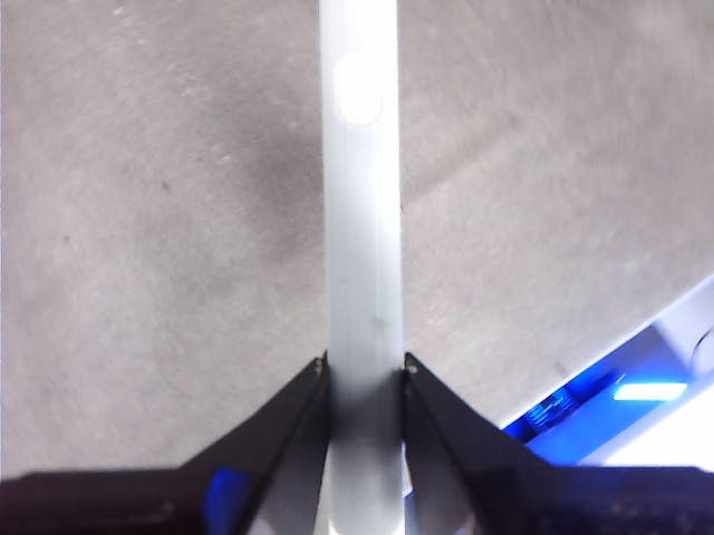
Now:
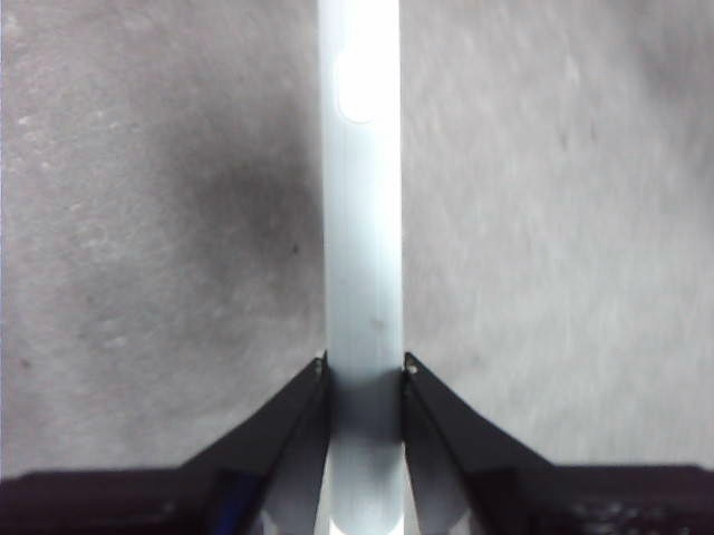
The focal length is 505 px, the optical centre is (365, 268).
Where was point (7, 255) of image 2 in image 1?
[131, 114]
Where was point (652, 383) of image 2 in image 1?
[683, 111]
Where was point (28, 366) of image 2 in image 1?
[167, 188]
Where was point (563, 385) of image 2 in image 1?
[598, 127]
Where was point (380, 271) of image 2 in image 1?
moved
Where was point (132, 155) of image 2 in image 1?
[200, 19]
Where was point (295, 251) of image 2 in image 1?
hidden
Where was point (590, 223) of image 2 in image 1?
out of view
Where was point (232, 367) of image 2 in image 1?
[313, 163]
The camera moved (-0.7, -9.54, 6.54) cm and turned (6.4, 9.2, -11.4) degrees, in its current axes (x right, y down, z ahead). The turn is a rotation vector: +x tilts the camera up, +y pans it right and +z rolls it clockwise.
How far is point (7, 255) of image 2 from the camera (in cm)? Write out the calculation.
Same point in image 1: (131, 114)
Lens distortion: small
With the camera's turn undone = (131, 114) rotated by (-6.4, -9.2, 11.4) degrees = (67, 110)
Parallax in y = 110 − 255 = -145 px
Pixels from centre = 110 − 268 = -158 px
Depth = (focal length × move down − pixels from centre × move ahead) / parallax = (505 × (-9.54) − (-158) × 6.54) / (-145) = (-4817.7 − (-1033.32)) / (-145) = -3784.38 / (-145) = 26.1 cm
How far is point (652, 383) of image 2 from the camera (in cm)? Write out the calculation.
Same point in image 1: (683, 111)
Lens distortion: small
With the camera's turn undone = (683, 111) rotated by (-6.4, -9.2, 11.4) degrees = (591, 232)
Parallax in y = 232 − 383 = -151 px
Pixels from centre = 232 − 268 = -36 px
Depth = (focal length × move down − pixels from centre × move ahead) / parallax = (505 × (-9.54) − (-36) × 6.54) / (-151) = (-4817.7 − (-235.44)) / (-151) = -4582.26 / (-151) = 30.3 cm
